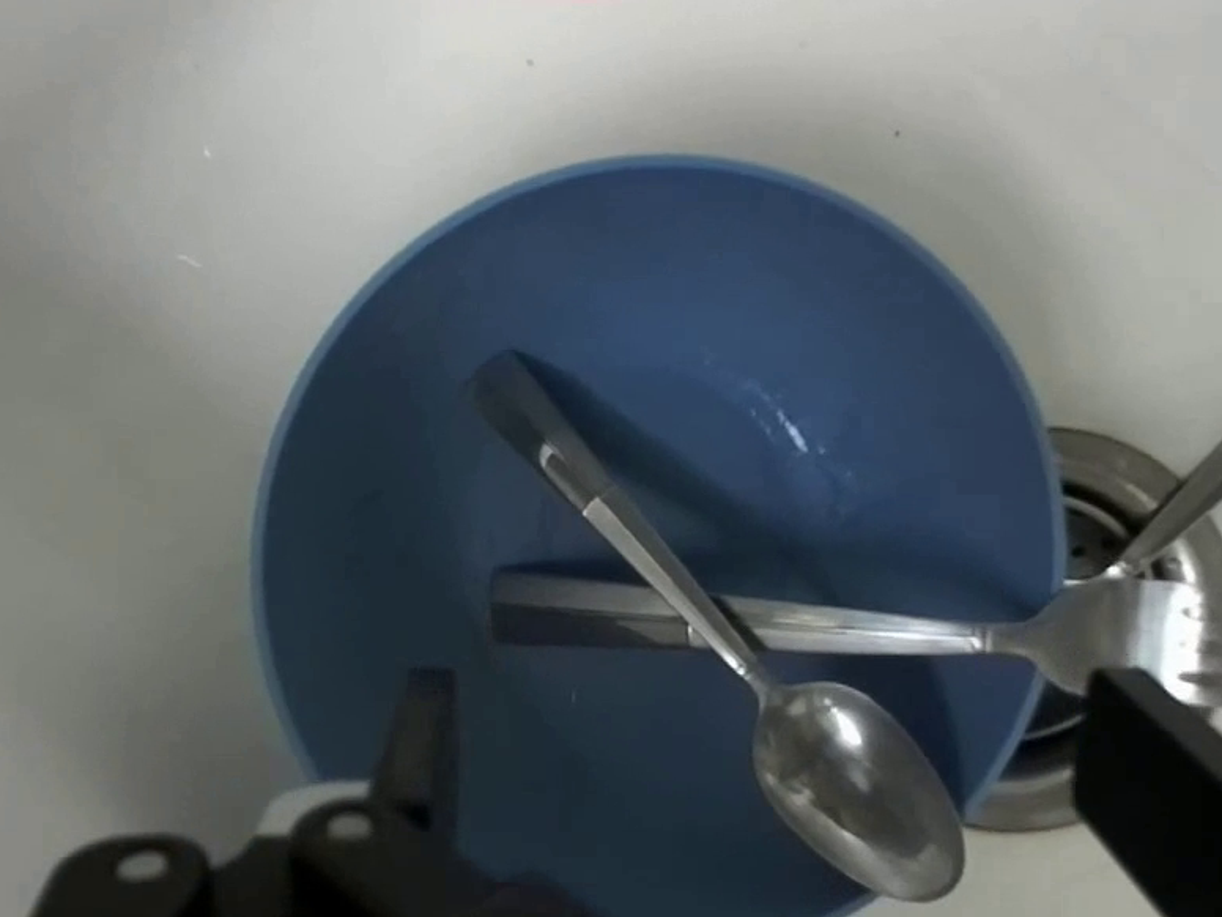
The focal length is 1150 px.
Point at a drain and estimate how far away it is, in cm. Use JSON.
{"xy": [1117, 478], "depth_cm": 30.5}
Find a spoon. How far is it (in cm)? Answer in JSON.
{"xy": [851, 785], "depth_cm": 24.4}
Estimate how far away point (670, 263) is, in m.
0.266
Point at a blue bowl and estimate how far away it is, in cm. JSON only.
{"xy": [780, 367], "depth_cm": 28.5}
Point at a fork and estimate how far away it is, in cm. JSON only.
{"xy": [1145, 624], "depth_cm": 23.2}
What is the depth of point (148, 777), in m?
0.272
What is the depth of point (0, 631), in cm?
26.8
